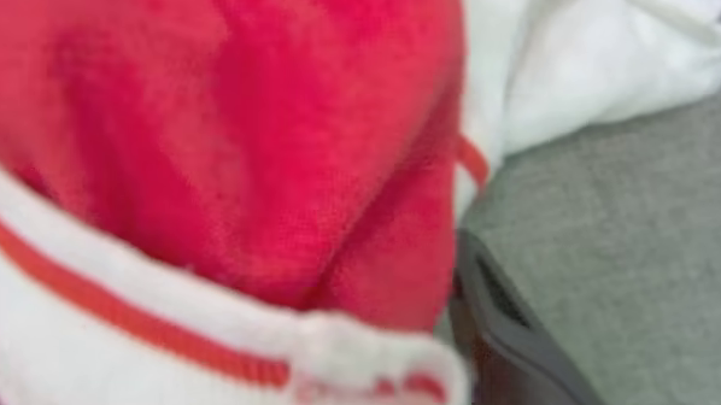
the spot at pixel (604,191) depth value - 0.120 m
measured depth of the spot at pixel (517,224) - 0.119 m
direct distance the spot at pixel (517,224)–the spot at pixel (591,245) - 0.014 m
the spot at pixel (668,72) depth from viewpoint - 0.121 m
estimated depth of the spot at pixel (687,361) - 0.114 m
